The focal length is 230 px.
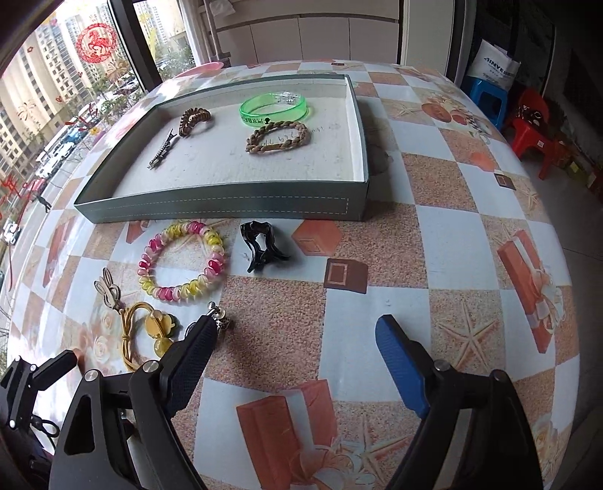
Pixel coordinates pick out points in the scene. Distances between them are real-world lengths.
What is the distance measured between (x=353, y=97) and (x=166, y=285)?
0.238 meters

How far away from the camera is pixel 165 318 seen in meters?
0.128

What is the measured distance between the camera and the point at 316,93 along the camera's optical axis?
0.242m

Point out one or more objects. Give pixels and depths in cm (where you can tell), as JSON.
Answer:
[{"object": "small silver charm", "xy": [221, 318]}, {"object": "tray", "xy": [225, 209], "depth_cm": 15.4}, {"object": "glossy plastic bead bracelet", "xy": [182, 259]}, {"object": "green bangle", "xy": [275, 107]}, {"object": "yellow cord tie", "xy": [150, 339]}]

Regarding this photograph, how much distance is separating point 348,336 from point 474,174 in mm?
195

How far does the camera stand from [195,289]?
13.4 cm

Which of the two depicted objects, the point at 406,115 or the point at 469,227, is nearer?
the point at 469,227

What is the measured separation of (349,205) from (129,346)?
0.178 metres

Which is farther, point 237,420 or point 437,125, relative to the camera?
point 437,125

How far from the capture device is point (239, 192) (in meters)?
0.136

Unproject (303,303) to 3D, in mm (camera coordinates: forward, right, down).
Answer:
(130, 5, 26)

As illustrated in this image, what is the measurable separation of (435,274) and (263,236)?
11.6 centimetres

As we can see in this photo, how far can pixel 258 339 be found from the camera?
0.123 m

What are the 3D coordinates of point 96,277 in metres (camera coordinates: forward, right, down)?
(0.156, -0.185, 0.019)

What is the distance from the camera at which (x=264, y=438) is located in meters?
0.095

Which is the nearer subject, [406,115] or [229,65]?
[406,115]

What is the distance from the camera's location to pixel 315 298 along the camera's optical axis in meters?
0.131

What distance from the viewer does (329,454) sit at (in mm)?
88
